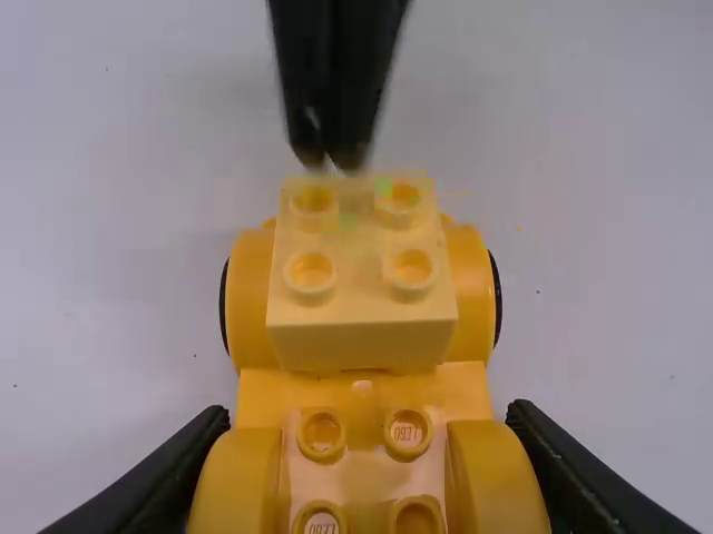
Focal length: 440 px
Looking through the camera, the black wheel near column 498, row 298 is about 10 centimeters away.
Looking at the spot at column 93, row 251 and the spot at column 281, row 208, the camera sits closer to the spot at column 281, row 208.
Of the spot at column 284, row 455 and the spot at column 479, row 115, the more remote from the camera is the spot at column 479, row 115.
